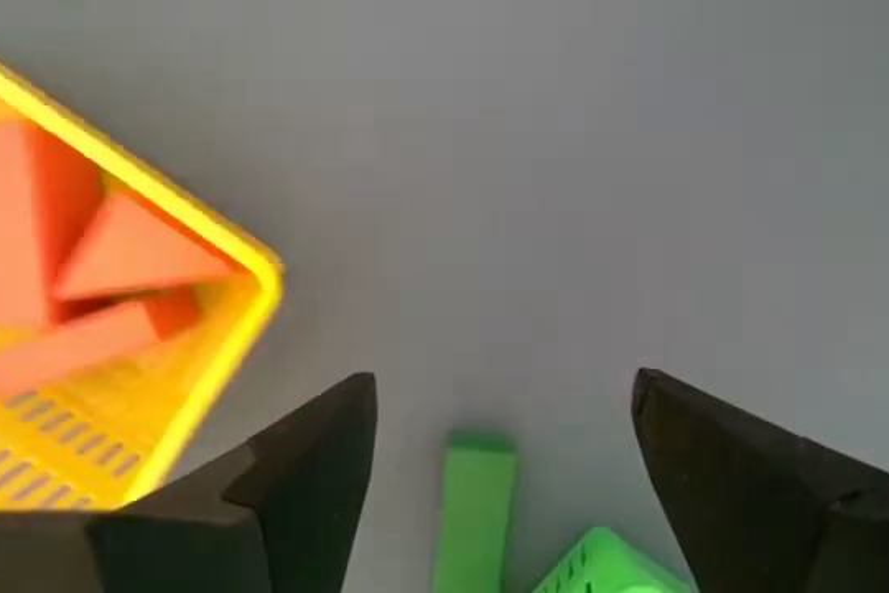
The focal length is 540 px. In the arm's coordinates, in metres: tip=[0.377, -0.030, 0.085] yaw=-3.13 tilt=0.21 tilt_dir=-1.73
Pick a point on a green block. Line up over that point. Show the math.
Green block: pixel (479, 453)
Spot straight below the gripper: (476, 320)
Gap right in the image ≈ 0.000 m
Gap up in the image ≈ -0.046 m
Image right, in the arm's axes = (cos(yaw), sin(yaw)) = (cos(-3.13), sin(-3.13)) = (-1.000, -0.012)
Image up, in the arm's axes = (-sin(yaw), cos(yaw)) = (0.012, -1.000)
Move = gap right × image right + gap up × image up = 0.000 × (-1.000, -0.012) + (-0.046) × (0.012, -1.000) = (-0.001, 0.046) m
Target = tip + move = (0.377, -0.030) + (-0.001, 0.046) = (0.376, 0.016) m
Length of the move = √((-0.001)² + 0.046²) = 0.046 m
Lined up already (within 0.02 m)? 0.046 ≥ 0.02, so no
